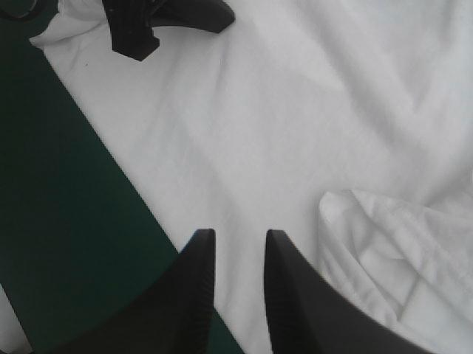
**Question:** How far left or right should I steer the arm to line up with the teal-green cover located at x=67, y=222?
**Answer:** Just about 15.7 centimeters to the left.

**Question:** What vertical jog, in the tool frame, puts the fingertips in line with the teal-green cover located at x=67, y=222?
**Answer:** It's 10.1 centimeters down.

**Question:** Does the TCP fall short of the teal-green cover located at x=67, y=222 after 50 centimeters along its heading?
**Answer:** No.

